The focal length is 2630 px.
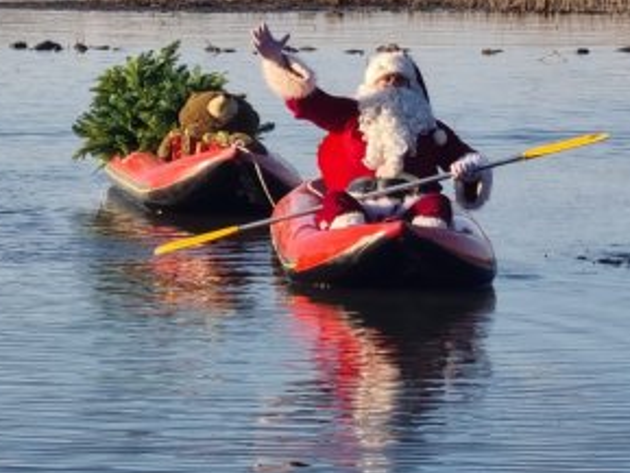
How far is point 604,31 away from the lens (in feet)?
157

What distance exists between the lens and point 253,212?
2110cm

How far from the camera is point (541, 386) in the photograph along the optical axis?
43.7 feet

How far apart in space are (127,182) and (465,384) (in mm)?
8625

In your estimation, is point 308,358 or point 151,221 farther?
point 151,221

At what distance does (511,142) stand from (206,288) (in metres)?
11.1

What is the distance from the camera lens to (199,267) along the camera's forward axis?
60.3 ft

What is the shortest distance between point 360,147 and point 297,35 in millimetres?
28567

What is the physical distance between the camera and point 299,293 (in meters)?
16.8

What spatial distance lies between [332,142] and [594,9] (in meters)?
37.6

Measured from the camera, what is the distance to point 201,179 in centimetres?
2073

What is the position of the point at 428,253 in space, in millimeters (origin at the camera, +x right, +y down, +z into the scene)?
(696, 107, 16235)

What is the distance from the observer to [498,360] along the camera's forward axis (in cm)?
1424

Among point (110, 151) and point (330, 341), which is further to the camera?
point (110, 151)

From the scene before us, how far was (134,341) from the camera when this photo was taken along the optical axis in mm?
14683

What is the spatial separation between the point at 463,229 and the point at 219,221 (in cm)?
492

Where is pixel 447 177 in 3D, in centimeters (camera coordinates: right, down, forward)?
(85, -38, 1683)

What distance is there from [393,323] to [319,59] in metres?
24.3

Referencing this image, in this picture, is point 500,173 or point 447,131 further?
point 500,173

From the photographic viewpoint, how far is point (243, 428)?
1203cm

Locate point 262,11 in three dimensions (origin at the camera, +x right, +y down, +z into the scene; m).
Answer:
(-1.04, -4.49, 52.54)

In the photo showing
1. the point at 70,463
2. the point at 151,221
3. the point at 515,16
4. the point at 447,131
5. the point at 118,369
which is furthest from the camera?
the point at 515,16

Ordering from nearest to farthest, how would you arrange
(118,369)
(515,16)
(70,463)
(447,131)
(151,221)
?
(70,463) → (118,369) → (447,131) → (151,221) → (515,16)
